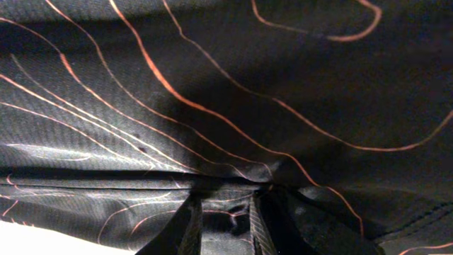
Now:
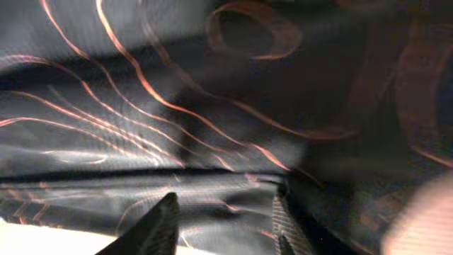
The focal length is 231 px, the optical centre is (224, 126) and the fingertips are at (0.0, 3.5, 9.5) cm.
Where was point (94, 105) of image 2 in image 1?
[75, 90]
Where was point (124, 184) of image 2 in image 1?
[111, 186]
